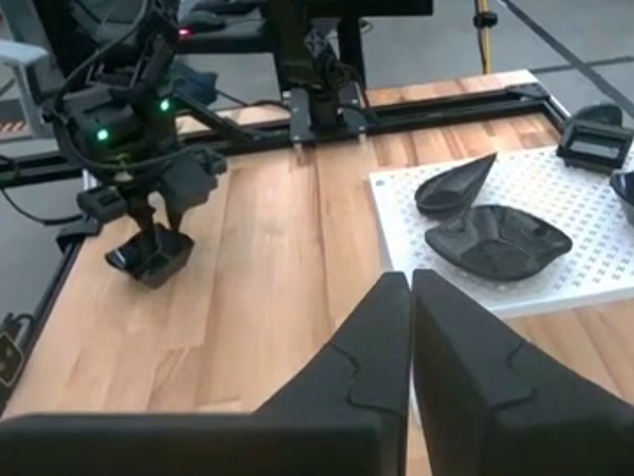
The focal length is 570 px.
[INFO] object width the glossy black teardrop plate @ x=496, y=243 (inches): 3
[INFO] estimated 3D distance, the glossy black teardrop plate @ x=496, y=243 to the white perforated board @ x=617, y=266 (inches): 4
